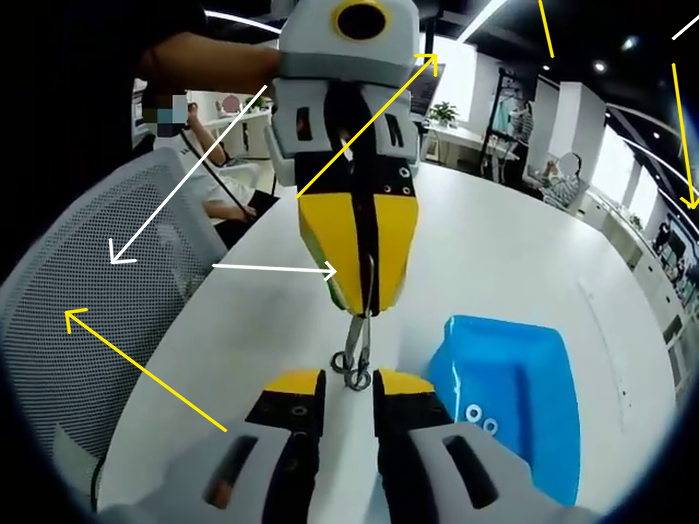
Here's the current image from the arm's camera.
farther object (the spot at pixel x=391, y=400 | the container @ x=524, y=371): container @ x=524, y=371
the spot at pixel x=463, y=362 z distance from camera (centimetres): 16.9
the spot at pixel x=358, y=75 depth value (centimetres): 9.8
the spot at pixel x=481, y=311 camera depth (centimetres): 22.0
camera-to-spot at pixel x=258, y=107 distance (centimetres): 269.0
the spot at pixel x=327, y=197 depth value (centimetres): 8.5
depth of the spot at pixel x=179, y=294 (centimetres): 21.2
